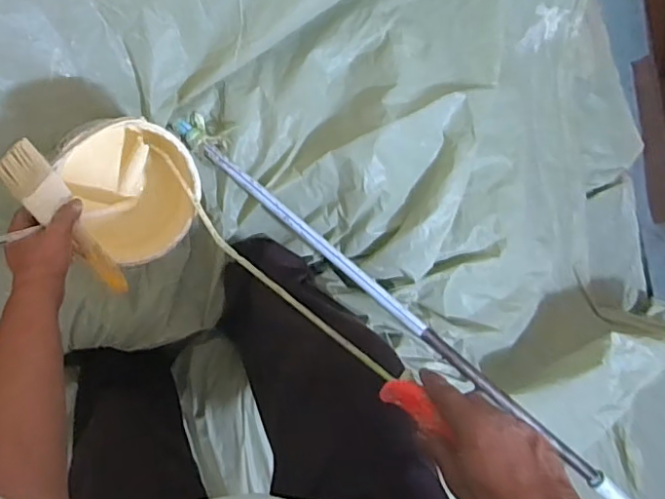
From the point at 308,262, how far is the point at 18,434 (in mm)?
570

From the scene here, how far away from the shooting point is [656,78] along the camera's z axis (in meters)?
2.140

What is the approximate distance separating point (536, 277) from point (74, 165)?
74.7 cm

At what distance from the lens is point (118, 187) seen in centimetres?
71.3

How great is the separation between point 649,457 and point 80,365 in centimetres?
134.4

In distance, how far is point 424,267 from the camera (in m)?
0.846

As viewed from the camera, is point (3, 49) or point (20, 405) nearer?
point (20, 405)

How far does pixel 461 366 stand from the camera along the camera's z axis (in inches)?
33.55

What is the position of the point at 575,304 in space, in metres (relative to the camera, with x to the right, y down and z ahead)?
(0.482, 0.100, 1.254)

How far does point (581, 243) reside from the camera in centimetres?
129.6

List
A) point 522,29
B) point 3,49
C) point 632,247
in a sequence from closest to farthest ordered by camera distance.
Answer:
1. point 3,49
2. point 522,29
3. point 632,247

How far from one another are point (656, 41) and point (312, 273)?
1.867m

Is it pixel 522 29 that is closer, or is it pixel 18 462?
pixel 18 462

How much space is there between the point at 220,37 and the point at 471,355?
61.5 cm

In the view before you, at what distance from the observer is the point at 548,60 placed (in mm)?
1149

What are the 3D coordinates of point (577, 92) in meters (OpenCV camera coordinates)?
(0.511, -0.345, 1.241)

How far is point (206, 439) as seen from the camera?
0.971 metres

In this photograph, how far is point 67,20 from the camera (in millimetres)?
638

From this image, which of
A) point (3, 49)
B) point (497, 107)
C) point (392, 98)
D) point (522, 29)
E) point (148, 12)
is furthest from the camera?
point (522, 29)

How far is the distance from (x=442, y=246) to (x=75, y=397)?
64.2cm

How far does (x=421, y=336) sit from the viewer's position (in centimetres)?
83.8

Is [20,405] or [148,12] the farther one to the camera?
[148,12]

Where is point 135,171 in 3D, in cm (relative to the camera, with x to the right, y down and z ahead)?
(-27.2, -10.7, 70.9)
